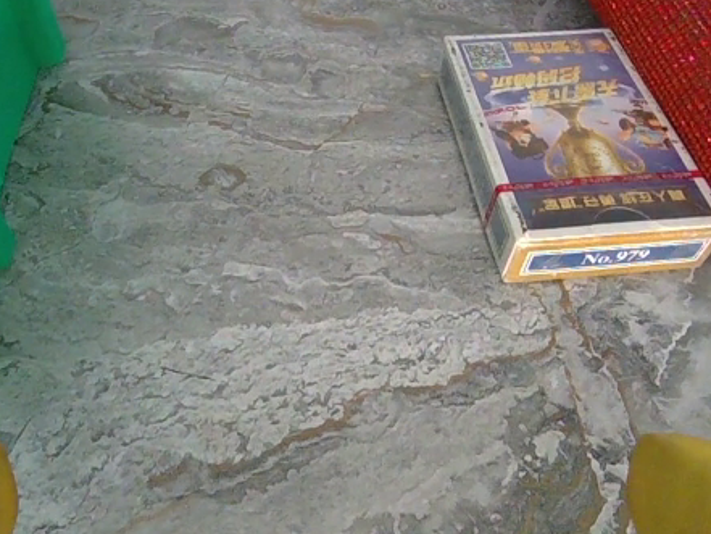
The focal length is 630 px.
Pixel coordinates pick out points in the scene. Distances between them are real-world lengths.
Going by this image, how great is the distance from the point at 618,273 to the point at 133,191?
14.7 centimetres

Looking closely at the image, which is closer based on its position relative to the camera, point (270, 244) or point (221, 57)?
point (270, 244)

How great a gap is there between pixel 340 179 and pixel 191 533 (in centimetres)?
11.0

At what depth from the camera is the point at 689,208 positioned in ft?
0.574

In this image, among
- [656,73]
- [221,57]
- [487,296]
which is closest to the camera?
[487,296]

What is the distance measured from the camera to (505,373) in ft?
0.542

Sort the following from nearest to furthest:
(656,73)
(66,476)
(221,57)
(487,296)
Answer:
(66,476) < (487,296) < (656,73) < (221,57)

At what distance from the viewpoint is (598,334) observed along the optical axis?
0.173 m

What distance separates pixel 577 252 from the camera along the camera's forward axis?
0.172 metres

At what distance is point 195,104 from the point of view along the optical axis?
216 mm

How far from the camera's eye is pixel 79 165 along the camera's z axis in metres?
0.197

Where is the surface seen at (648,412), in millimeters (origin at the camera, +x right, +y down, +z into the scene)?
(72, 36, 162)

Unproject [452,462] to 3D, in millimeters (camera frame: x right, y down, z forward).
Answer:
(22, 46, 152)

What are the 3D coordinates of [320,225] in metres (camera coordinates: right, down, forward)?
(-0.011, -0.013, 0.189)

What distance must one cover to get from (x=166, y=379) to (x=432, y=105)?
0.424 feet

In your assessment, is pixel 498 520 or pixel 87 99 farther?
pixel 87 99

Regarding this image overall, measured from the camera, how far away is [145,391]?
6.18 inches

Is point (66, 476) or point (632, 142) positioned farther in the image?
point (632, 142)

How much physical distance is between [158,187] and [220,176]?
0.019 meters

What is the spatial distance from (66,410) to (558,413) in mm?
121

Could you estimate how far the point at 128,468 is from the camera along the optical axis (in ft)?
0.480

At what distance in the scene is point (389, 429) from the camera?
0.155 m

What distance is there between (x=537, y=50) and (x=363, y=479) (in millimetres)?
149
